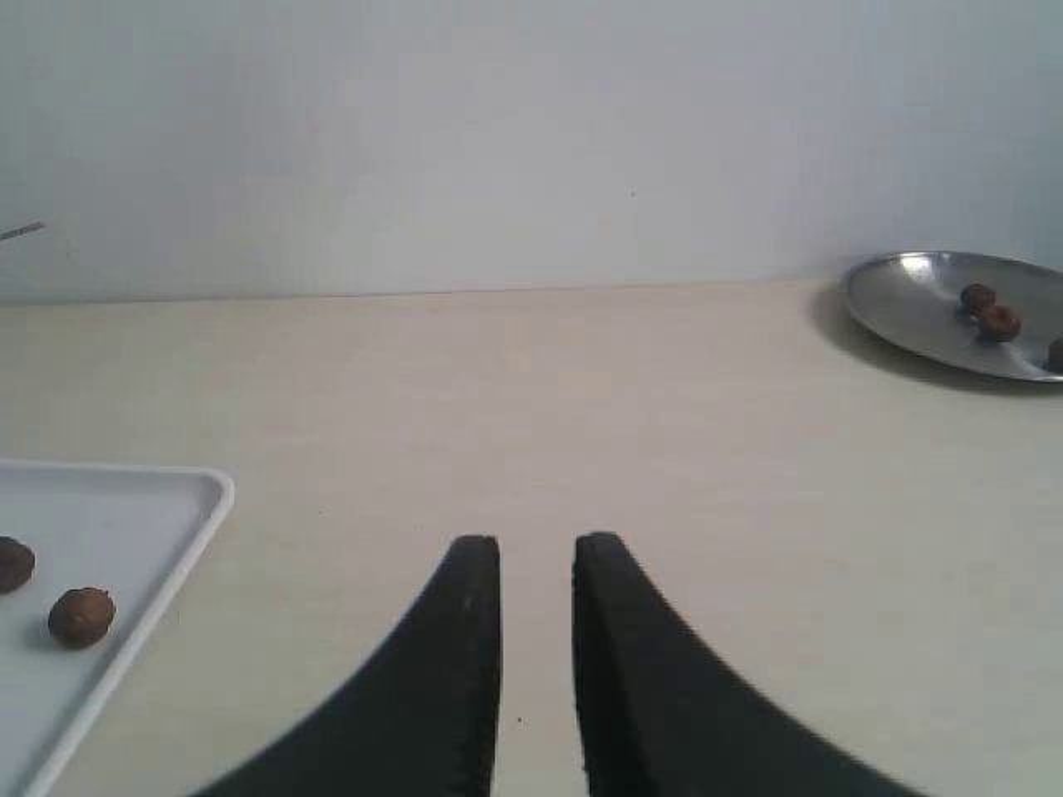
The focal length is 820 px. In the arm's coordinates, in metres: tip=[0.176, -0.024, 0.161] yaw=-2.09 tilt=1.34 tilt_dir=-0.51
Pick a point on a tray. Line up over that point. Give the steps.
Tray: pixel (127, 532)
Where the gripper would land: below the image
Gap right in the image: about -0.211 m
Gap up in the image: about 0.227 m
Image right, in the arm's axes = (cos(yaw), sin(yaw)) = (cos(-2.09), sin(-2.09)) = (-0.496, -0.868)
Image up, in the arm's axes = (-sin(yaw), cos(yaw)) = (0.868, -0.496)
Move = gap right * image right + gap up * image up = -0.211 * (-0.496, -0.868) + 0.227 * (0.868, -0.496) = (0.302, 0.071) m
Target = tip + move = (0.176, -0.024) + (0.302, 0.071) = (0.478, 0.047) m
Distance to move = sqrt(0.302^2 + 0.071^2) = 0.310 m
Lined up already (within 0.02 m)? 0.310 >= 0.02, so no
